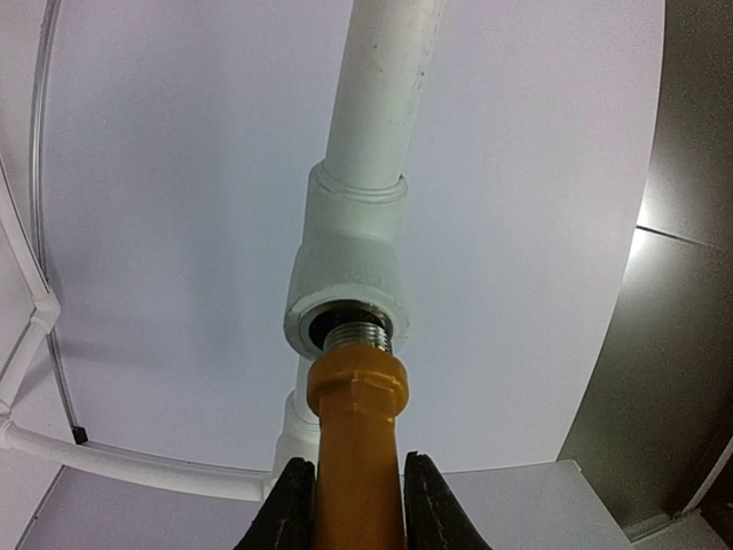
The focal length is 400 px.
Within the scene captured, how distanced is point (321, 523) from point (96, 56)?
1.846 ft

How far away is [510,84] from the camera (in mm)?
464

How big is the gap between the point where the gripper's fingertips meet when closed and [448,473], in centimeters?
68.5

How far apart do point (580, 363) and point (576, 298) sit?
0.14m

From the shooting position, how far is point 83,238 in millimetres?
454

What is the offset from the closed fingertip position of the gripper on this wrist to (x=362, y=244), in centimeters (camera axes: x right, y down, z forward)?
(-0.1, -6.2, 3.8)

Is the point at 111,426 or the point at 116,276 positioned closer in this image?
the point at 116,276

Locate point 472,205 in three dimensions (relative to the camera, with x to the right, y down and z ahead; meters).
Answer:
(0.154, -0.095, 0.513)

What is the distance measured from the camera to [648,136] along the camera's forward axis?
20.15 inches

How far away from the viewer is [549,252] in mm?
552

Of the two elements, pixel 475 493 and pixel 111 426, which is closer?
pixel 111 426

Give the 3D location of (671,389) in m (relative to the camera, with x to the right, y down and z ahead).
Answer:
(0.817, 0.295, 0.776)

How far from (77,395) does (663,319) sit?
1.16 m

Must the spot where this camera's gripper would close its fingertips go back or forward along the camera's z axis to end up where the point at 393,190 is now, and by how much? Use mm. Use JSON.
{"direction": "forward", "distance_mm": 41}

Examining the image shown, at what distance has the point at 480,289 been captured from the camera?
55.4 cm

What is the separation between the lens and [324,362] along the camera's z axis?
0.10 meters

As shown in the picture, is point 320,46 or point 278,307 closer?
point 320,46

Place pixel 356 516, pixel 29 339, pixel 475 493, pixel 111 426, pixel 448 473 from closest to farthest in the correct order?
pixel 356 516 → pixel 29 339 → pixel 111 426 → pixel 475 493 → pixel 448 473

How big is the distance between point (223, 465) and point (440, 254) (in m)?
0.50

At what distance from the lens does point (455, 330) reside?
571 millimetres

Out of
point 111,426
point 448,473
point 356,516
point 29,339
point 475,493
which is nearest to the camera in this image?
point 356,516

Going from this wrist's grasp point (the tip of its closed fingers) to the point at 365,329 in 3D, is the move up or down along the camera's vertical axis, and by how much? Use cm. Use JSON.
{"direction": "up", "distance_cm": 3.6}

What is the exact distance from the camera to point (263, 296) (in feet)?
1.70

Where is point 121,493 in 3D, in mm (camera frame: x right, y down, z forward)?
(-382, 351, 492)

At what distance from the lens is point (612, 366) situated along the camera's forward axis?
2.278ft

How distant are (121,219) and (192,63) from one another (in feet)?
0.72

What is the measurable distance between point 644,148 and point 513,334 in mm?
390
